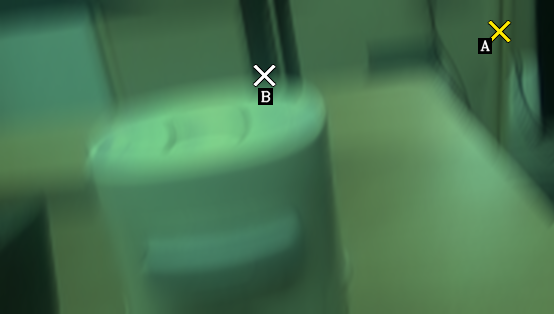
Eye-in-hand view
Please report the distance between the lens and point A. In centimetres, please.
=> 161.3 centimeters.
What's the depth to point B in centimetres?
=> 26.5 centimeters.
